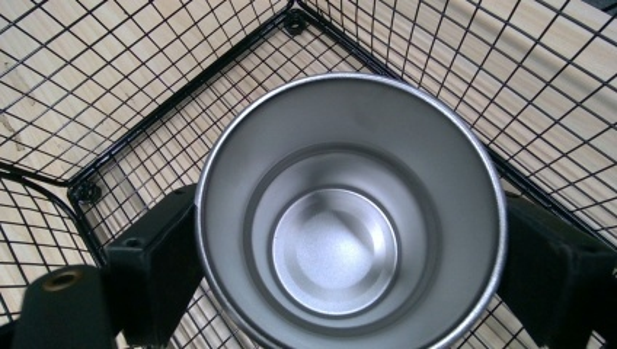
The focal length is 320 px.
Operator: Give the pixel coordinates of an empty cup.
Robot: (342, 218)
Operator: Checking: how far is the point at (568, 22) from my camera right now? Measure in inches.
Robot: Approximately 7.6 inches.
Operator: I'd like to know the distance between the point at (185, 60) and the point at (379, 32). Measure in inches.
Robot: Approximately 5.4 inches.
